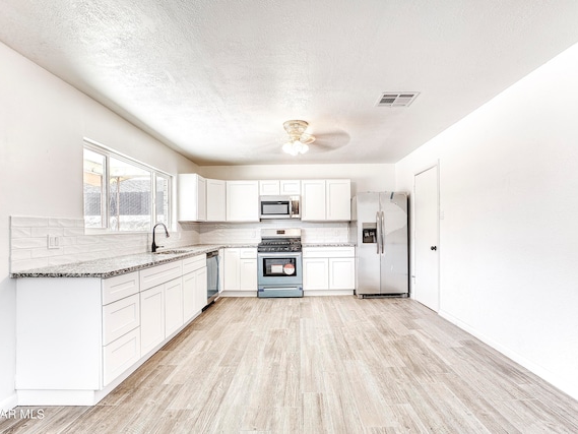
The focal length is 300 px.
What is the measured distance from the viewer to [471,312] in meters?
3.15

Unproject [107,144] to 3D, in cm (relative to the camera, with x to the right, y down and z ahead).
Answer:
(-184, -73, 307)

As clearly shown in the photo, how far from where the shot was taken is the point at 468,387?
84.4 inches

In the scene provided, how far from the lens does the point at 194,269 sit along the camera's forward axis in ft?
12.7

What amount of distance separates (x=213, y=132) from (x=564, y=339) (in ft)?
13.0

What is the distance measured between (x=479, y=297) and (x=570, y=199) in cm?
139

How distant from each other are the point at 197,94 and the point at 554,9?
2.59 m

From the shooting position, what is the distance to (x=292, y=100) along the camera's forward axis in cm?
285

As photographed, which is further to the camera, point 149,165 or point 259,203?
point 259,203

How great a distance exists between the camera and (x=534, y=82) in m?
2.29

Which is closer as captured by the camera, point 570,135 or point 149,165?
point 570,135

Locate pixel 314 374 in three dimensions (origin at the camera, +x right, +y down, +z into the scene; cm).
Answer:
(21, 128, 241)

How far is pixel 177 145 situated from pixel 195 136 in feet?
2.11

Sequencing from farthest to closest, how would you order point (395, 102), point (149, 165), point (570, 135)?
point (149, 165) > point (395, 102) > point (570, 135)

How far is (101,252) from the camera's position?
294 cm

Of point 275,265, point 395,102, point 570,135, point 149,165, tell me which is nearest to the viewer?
point 570,135

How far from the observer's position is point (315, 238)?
18.9 ft

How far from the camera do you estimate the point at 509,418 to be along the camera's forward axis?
1.80 m

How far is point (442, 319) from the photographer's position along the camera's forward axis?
12.3 feet

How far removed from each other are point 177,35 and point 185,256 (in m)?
2.35

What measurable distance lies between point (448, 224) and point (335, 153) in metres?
2.10

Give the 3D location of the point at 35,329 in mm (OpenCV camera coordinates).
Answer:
(-1732, 770, 2086)

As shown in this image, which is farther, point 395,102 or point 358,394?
point 395,102
